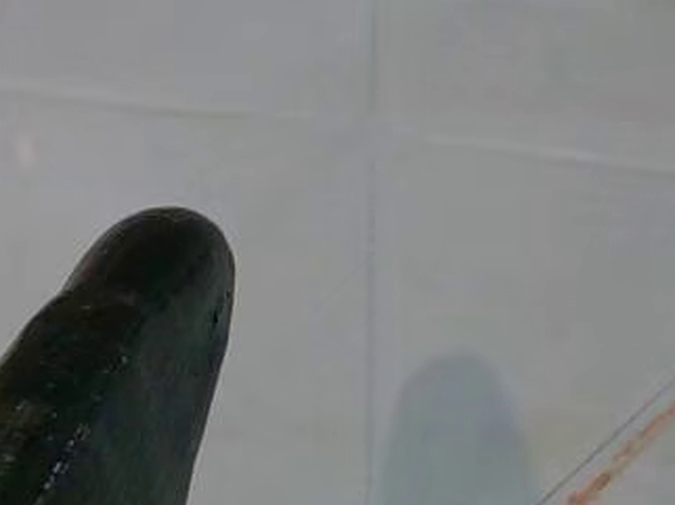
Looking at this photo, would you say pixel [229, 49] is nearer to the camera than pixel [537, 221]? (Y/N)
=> N
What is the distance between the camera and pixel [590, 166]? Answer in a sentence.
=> Pixel [590, 166] lies at roughly 20.4cm from the camera.
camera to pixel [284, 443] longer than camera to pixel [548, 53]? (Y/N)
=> N
